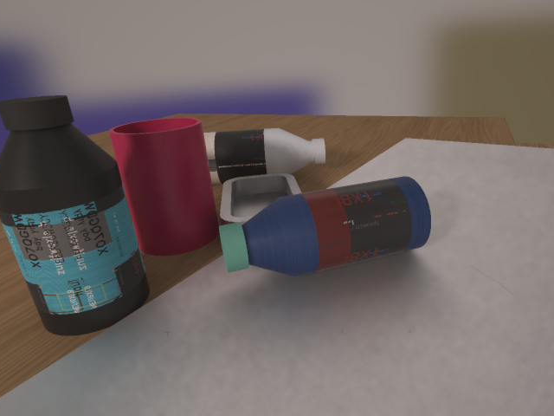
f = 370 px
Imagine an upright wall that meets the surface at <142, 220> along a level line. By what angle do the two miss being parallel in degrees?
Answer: about 0 degrees
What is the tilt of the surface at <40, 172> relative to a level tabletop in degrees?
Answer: about 56 degrees
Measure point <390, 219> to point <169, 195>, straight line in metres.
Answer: about 0.159 m
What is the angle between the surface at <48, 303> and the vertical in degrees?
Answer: about 0 degrees
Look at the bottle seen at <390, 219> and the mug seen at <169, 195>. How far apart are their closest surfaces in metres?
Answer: about 0.052 m
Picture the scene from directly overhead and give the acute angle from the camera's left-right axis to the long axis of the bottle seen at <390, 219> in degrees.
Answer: about 14 degrees
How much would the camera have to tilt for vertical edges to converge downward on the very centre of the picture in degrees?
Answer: about 68 degrees
